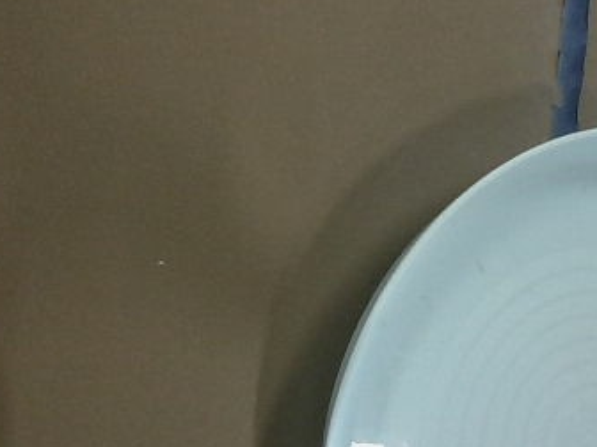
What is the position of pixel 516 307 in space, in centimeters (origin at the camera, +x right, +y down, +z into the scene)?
(6.1, 2.4, 23.0)

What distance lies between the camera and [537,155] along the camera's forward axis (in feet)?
0.702

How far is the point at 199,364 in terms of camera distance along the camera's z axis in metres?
0.203

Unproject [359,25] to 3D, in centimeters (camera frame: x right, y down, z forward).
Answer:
(1.6, -5.1, 21.0)

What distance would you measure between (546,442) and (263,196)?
11.1 cm

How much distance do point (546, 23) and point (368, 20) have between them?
0.057 m

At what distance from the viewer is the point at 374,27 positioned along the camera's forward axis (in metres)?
0.212

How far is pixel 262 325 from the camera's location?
8.18 inches

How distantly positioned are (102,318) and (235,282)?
0.032m

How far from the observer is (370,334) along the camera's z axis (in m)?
0.207

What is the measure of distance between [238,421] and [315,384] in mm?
21

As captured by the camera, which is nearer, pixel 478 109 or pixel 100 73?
pixel 100 73

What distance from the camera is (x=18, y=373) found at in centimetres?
18.9

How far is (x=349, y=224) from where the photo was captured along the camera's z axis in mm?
214

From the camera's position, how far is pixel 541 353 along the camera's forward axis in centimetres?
23.4

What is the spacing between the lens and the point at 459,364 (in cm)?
22.4

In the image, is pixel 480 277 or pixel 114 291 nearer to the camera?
pixel 114 291

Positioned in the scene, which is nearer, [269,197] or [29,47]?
[29,47]

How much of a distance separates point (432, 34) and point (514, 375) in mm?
98

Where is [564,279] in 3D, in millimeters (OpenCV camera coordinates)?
(77, 16, 235)

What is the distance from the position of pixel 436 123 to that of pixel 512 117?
0.025 meters
